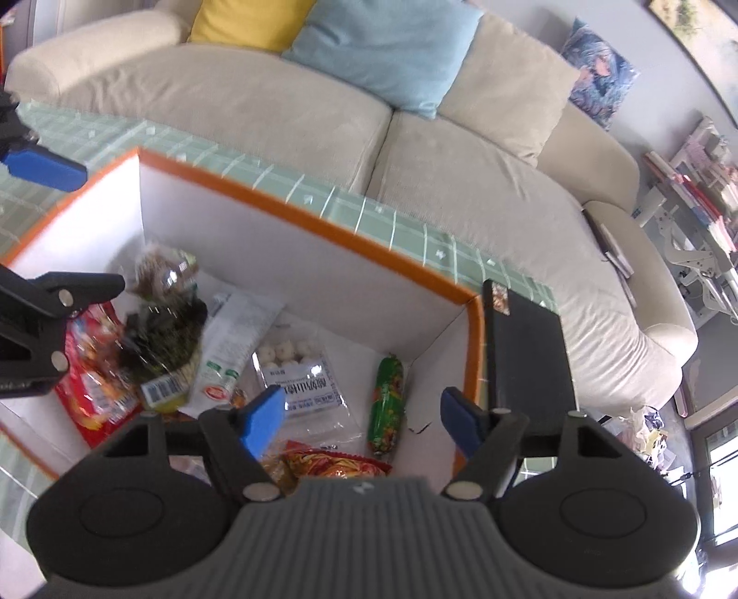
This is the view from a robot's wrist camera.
which nearer the box at (295,257) vs the spot at pixel (269,35)	The box at (295,257)
the green sausage at (386,406) observed depth	269 mm
farther of the spot at pixel (308,130) and the spot at pixel (265,42)	The spot at pixel (265,42)
measured depth of the spot at pixel (373,56)	678 mm
which farther the spot at pixel (628,182) vs the spot at pixel (125,390)	The spot at pixel (628,182)
the spot at pixel (391,270) camera depth	238 mm
3D dist the green sausage at (386,406) to the spot at pixel (265,42)	982 mm
